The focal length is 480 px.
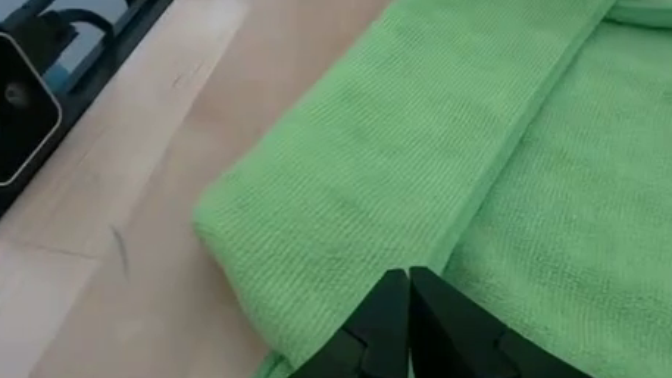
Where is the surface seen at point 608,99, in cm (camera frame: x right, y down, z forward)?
(13.1, -4.3, 22.4)

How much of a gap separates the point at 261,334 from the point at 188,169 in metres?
0.086

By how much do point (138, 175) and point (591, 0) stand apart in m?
0.241

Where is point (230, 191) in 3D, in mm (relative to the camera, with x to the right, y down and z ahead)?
(-35, 1, 162)

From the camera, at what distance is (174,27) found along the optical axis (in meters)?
0.257

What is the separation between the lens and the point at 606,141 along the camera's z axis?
208 millimetres

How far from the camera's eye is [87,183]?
19.4 cm

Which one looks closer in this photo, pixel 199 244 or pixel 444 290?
pixel 444 290

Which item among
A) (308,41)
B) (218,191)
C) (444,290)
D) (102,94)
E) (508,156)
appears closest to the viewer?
(444,290)

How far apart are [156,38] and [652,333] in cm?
25.4

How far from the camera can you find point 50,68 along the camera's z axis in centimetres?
21.6

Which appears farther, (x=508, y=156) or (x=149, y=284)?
(x=508, y=156)

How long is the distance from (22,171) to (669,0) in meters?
0.332

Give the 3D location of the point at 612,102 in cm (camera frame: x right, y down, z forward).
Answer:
(13.3, -4.2, 22.3)

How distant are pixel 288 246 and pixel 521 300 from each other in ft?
0.270

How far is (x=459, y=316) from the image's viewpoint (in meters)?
0.077

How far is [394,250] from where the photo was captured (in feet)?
0.505

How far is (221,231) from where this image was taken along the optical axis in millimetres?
152

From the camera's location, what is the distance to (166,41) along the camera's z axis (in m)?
0.249

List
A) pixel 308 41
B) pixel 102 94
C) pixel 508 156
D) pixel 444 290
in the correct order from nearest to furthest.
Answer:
pixel 444 290, pixel 508 156, pixel 102 94, pixel 308 41

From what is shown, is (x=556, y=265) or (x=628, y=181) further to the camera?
(x=628, y=181)

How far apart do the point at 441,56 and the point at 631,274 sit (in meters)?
0.123

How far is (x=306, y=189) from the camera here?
166 millimetres
